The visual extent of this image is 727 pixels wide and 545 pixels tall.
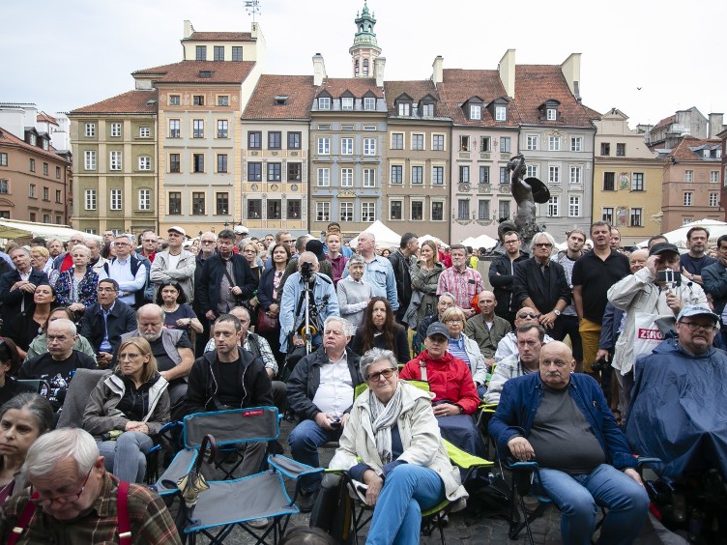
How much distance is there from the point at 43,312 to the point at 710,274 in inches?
289

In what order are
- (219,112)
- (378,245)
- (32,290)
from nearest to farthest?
(32,290) < (378,245) < (219,112)

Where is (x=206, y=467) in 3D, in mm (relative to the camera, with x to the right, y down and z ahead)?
(-1276, 1581, 4631)

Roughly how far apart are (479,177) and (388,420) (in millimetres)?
43181

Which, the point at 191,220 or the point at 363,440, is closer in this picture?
the point at 363,440

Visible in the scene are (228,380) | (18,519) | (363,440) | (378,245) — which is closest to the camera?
(18,519)

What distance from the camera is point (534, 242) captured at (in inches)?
278

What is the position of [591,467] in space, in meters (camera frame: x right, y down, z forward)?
(1.54, 1.32, 3.91)

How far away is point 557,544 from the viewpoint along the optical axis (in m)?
3.99

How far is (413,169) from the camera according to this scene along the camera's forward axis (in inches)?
1771

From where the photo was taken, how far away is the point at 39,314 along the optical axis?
622 cm

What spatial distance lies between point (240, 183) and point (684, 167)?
1589 inches

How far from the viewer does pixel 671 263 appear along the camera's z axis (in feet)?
17.5

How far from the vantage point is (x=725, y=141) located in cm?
4939

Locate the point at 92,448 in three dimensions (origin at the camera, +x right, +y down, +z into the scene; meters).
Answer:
(-1.16, 0.76, 2.44)

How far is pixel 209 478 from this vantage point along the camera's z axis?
184 inches

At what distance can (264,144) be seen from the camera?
44101mm

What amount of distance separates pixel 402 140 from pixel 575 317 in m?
39.1

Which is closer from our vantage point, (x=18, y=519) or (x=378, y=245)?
(x=18, y=519)

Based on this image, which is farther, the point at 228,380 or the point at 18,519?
the point at 228,380

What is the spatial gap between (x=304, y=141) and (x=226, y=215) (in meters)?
8.32

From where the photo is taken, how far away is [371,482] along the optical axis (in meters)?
3.58

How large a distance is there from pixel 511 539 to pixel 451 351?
2060mm
